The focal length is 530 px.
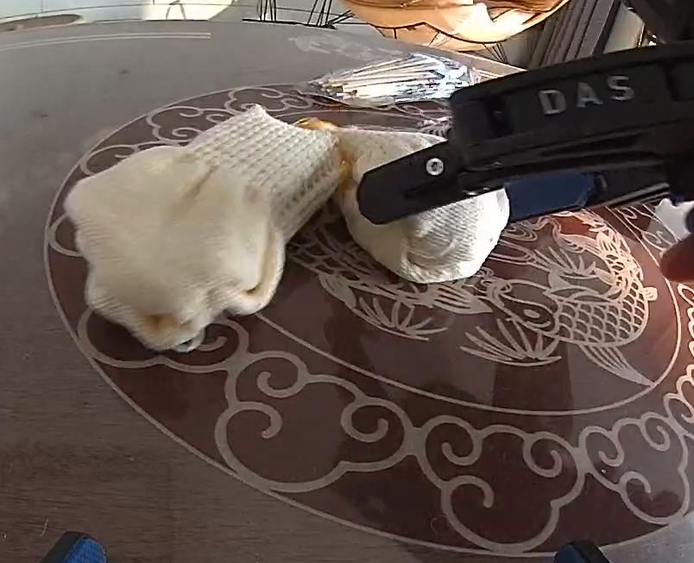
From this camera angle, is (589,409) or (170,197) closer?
(170,197)

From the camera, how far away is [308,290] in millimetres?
183

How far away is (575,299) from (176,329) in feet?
0.543

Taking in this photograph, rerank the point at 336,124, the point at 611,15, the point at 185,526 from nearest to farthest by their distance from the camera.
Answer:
the point at 185,526
the point at 336,124
the point at 611,15

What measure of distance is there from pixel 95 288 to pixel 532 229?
0.662 feet

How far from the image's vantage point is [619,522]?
13.4cm

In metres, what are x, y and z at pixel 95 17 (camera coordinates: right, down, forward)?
(-1.247, -1.439, 2.300)

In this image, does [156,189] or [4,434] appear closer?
[4,434]

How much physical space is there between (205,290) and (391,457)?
67 millimetres

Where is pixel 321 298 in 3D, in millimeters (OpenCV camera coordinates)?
(-9, 6, 181)

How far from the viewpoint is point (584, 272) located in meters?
0.236

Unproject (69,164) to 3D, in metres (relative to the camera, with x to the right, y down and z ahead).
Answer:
(-0.129, -0.061, 0.225)

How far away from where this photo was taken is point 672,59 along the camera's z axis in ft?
0.285

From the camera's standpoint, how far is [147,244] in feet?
0.441

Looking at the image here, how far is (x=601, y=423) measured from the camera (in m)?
0.164

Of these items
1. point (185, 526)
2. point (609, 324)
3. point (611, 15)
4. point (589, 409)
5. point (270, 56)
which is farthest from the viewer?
point (611, 15)

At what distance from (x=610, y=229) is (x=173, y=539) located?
27.9 centimetres

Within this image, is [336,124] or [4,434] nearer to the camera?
[4,434]

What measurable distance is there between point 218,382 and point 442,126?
25.4 centimetres

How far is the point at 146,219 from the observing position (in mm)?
137

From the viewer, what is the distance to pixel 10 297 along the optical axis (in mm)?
154

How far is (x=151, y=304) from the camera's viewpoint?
0.441 feet

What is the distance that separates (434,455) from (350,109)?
247 mm
